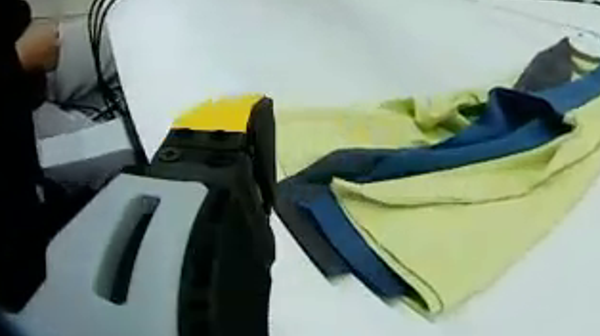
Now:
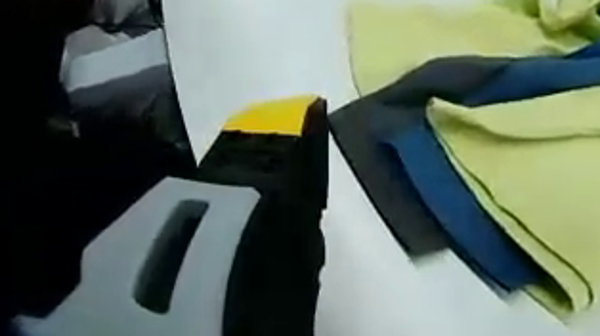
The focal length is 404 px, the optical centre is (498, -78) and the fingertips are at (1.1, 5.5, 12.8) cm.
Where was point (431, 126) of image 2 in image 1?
[334, 196]
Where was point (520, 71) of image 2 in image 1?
[398, 158]
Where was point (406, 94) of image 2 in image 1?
[317, 175]
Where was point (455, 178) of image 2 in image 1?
[352, 230]
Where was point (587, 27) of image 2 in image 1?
[451, 124]
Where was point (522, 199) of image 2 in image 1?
[397, 243]
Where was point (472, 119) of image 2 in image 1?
[362, 192]
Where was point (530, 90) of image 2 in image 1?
[405, 172]
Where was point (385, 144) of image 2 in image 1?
[303, 207]
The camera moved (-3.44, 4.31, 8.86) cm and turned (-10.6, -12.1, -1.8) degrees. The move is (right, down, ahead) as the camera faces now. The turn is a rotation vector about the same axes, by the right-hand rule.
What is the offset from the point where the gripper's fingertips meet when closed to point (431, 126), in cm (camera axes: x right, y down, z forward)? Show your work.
Same point in image 1: (334, 196)
Lens distortion: too large to triangulate
Depth by eye ≈ 17.0 cm
Right of the camera ≈ -3.1 cm
Down from the camera ≈ 9.6 cm
Offset = (right, down, depth) - fingertips = (-3.1, 9.6, 17.0) - (1.1, 5.5, 12.8) = (-4.2, 4.1, 4.2) cm
Between the fingers? no
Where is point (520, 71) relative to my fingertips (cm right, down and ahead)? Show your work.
Same point in image 1: (398, 158)
Lens distortion: too large to triangulate
Depth by eye ≈ 20.2 cm
Right of the camera ≈ 1.2 cm
Down from the camera ≈ 7.8 cm
Offset = (right, down, depth) - fingertips = (1.2, 7.8, 20.2) - (1.1, 5.5, 12.8) = (0.1, 2.3, 7.4) cm
Between the fingers? no
